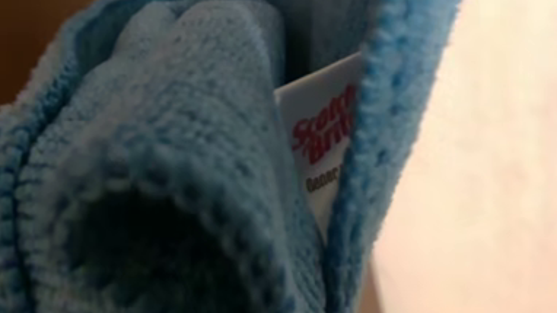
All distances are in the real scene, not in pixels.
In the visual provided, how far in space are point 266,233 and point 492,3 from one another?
1.004ft

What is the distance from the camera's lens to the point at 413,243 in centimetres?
45.3

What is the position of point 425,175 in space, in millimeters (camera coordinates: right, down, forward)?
(124, 16, 402)

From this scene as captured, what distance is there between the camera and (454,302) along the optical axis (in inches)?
18.83

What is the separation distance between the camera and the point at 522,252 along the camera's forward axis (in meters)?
0.410

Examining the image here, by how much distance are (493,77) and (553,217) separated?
0.434ft

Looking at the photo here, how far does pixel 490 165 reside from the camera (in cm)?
37.4

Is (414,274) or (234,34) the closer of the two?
(234,34)

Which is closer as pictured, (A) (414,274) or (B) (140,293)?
(B) (140,293)

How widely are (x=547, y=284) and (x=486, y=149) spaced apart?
0.152m

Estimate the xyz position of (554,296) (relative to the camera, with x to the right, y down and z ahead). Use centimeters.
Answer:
(24.8, 12.5, 42.6)

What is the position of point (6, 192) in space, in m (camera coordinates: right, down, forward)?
(-0.038, 0.005, 0.065)

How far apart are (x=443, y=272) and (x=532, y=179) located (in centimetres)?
13.8

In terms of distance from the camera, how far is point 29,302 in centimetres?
6.2

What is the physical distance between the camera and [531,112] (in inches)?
13.28

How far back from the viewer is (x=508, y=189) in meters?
0.380

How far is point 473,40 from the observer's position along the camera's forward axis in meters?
0.324

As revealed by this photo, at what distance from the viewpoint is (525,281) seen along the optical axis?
429mm

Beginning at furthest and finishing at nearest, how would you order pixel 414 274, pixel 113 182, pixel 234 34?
pixel 414 274
pixel 234 34
pixel 113 182

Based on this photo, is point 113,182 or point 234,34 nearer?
point 113,182

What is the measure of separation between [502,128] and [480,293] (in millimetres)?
187

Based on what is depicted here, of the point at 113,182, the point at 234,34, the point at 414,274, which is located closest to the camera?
the point at 113,182

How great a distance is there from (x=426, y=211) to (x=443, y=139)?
7.9 cm
